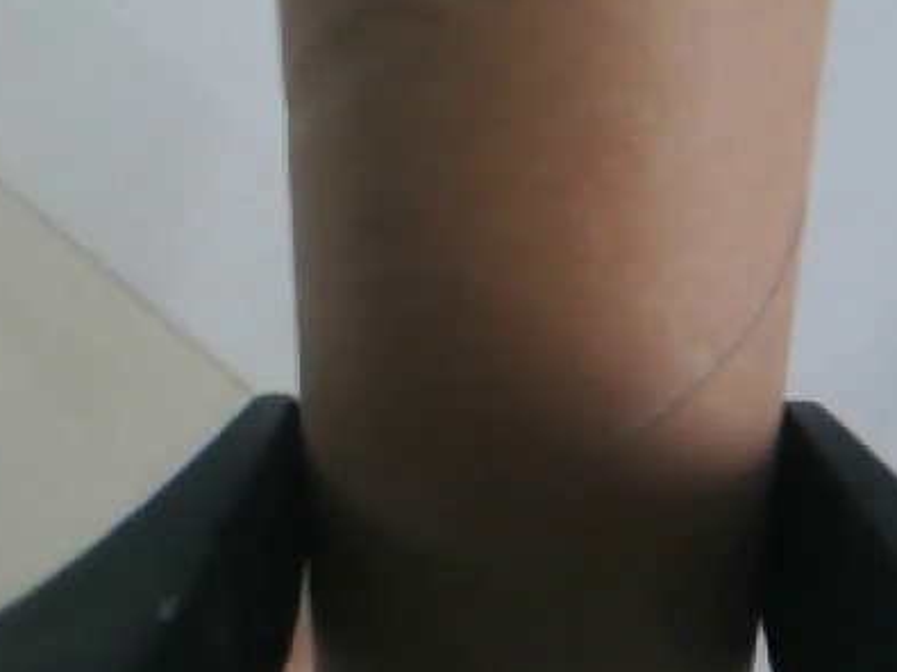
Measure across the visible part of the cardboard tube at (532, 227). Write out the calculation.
Actual size ≈ 4.5 cm
Endpoints: (296, 227), (798, 227)
Size in the image = 798 - 296 = 502 px
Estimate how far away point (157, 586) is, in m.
0.079
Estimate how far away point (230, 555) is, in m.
0.087
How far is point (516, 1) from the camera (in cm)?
8.2
